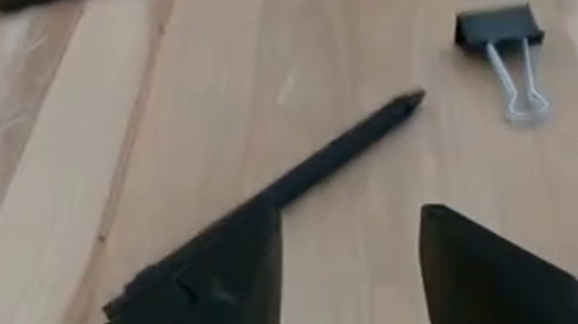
the spot at pixel column 17, row 274 z-depth: 21.4 cm.
depth reading for the spot at pixel column 575, row 124: 23.3 cm.
camera range to the spot at pixel column 165, row 149: 24.4 cm.
sensor-to-spot at pixel column 558, row 73 distance: 25.0 cm.
depth of the spot at pixel column 315, row 137: 24.0 cm.
range to the spot at pixel column 438, row 102: 24.6 cm.
depth of the spot at pixel column 325, row 171: 22.4 cm.
